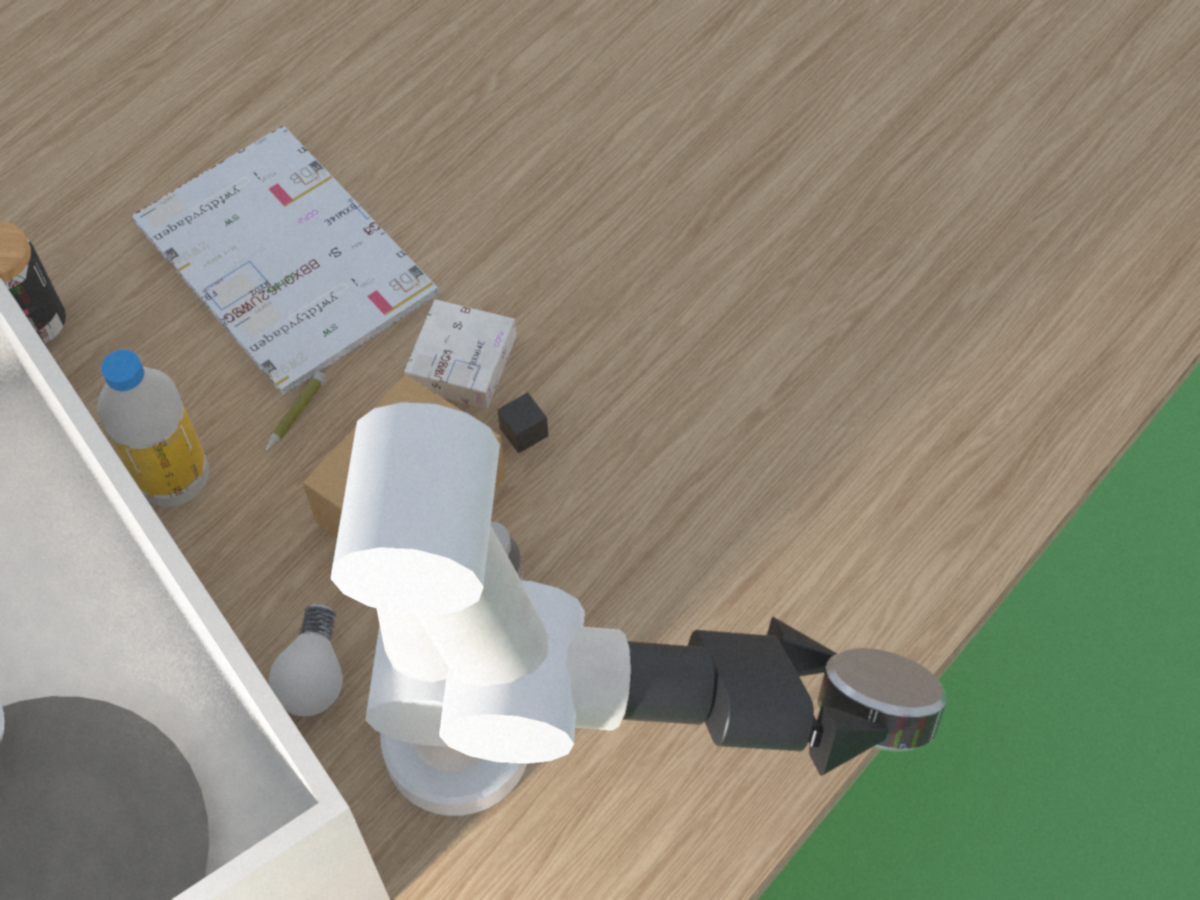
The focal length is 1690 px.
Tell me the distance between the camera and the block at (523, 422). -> Roughly 4.7 feet
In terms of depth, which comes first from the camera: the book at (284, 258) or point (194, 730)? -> Point (194, 730)
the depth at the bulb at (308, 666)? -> Roughly 4.2 feet
